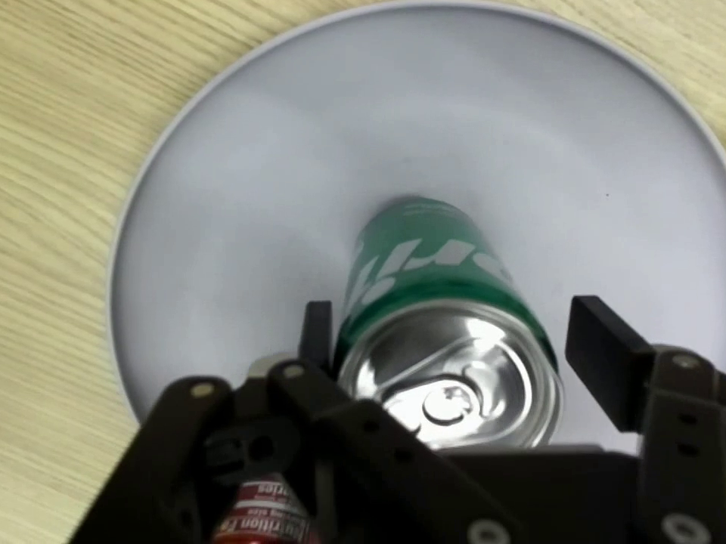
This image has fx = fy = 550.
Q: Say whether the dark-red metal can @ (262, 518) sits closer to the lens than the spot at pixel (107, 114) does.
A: Yes
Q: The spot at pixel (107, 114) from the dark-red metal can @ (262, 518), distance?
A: About 16.3 cm
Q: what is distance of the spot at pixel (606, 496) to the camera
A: About 8.4 cm
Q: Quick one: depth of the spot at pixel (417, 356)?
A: About 13.9 cm
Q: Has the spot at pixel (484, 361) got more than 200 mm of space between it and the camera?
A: No
